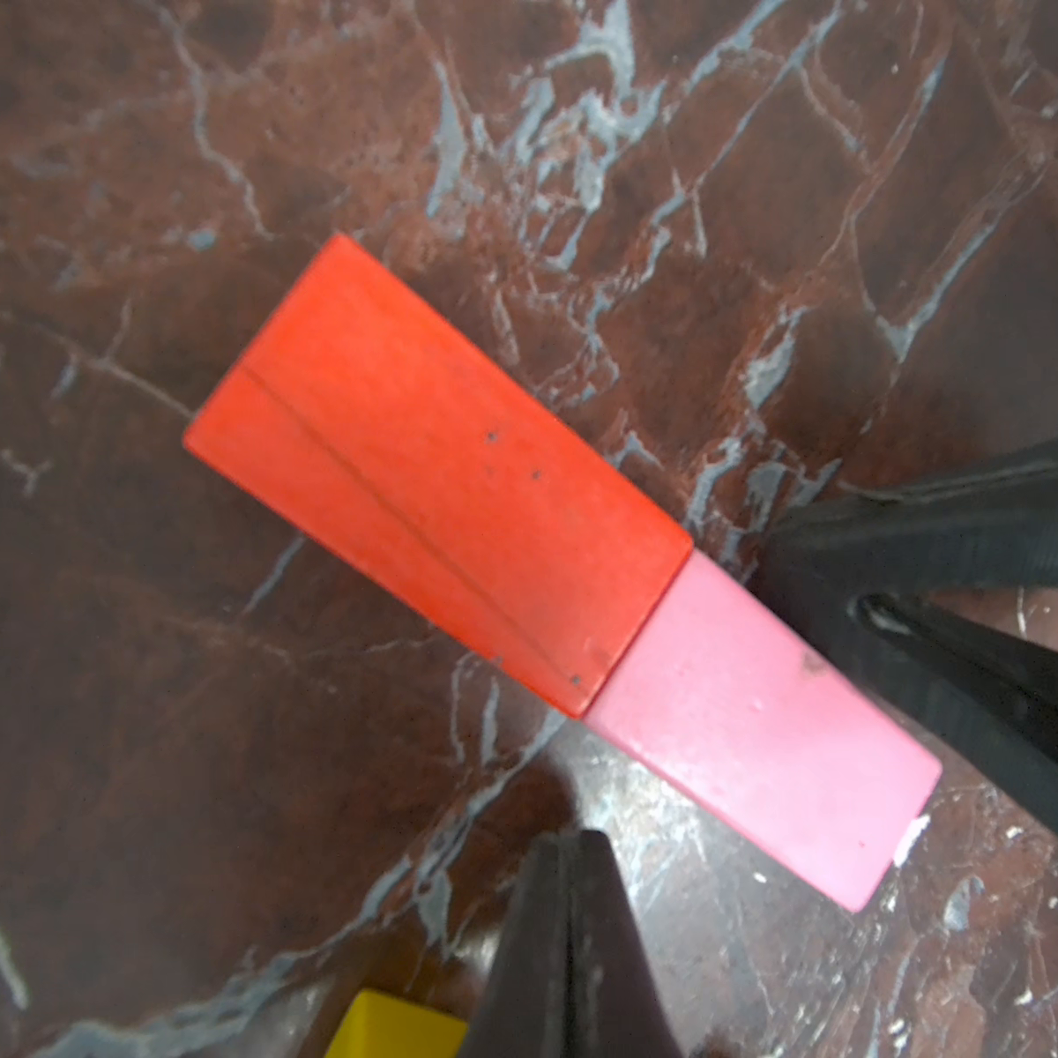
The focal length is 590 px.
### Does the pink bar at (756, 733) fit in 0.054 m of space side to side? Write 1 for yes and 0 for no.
1

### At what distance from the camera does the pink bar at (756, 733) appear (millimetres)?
90 mm.

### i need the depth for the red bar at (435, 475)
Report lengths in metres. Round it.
0.07 m, roughly.

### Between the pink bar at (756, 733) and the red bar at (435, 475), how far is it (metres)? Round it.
Roughly 0.06 m in a straight line.

